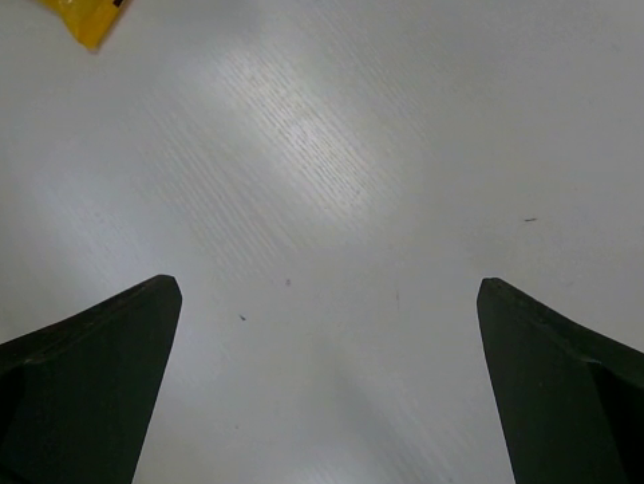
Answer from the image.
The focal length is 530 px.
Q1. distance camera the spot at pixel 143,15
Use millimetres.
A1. 373 mm

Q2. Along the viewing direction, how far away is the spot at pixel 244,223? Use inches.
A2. 13.9 in

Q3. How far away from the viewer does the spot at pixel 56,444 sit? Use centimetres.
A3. 9.3 cm

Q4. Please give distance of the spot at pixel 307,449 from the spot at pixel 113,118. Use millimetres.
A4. 260 mm

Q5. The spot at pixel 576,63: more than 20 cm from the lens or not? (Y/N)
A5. Y

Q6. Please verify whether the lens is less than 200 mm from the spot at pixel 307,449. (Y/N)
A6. N

